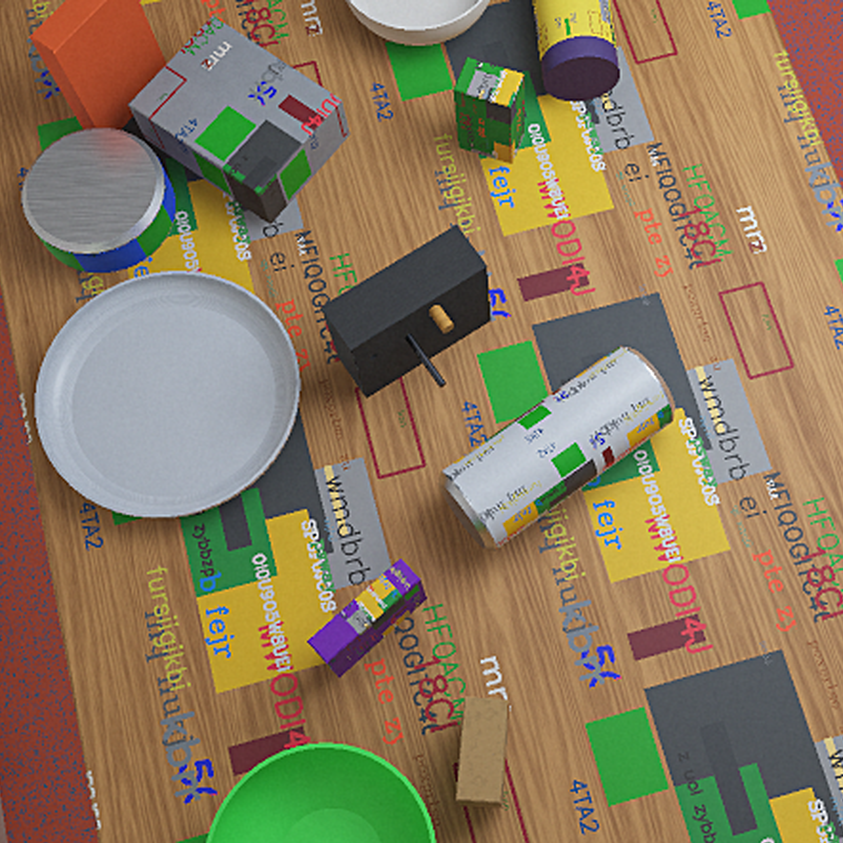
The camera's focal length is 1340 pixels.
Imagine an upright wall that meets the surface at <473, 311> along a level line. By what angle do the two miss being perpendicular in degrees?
approx. 90°
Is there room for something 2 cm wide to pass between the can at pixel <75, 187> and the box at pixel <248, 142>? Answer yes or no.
no
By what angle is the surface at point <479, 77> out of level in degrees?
approx. 0°
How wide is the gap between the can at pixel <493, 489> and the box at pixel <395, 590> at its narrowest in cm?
approx. 4 cm
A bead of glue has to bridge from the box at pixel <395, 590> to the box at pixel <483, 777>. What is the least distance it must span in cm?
approx. 6 cm
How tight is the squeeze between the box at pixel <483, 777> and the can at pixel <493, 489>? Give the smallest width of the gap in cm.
approx. 8 cm
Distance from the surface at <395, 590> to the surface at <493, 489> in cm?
approx. 8 cm
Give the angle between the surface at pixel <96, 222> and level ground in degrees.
approx. 0°
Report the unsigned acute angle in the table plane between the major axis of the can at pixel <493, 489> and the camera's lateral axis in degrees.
approx. 35°
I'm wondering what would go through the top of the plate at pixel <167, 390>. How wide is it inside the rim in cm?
approx. 15 cm
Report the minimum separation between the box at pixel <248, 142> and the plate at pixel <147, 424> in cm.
approx. 5 cm
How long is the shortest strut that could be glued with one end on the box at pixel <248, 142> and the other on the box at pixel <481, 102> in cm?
approx. 7 cm
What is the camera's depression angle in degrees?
approx. 70°
